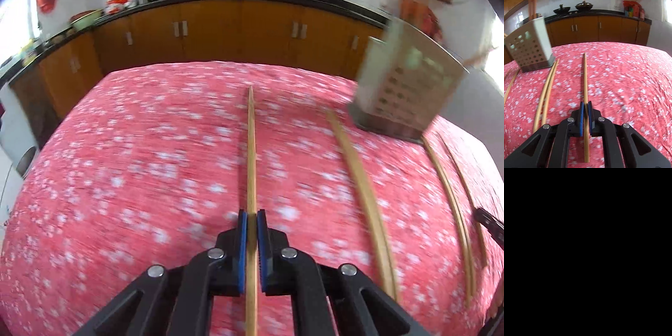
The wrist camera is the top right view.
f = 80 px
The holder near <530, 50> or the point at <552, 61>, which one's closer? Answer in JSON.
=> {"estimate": "holder near <530, 50>"}
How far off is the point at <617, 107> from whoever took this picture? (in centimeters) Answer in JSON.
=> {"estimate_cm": 12.2}
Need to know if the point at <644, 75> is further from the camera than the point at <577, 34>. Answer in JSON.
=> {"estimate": false}
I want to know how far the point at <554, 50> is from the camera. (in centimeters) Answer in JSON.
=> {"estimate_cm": 26.6}
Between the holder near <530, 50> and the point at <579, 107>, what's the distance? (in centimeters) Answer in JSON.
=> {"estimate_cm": 18.3}
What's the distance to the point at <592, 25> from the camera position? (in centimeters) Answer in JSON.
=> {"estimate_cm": 98.3}
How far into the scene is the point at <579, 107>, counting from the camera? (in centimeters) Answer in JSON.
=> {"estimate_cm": 12.6}
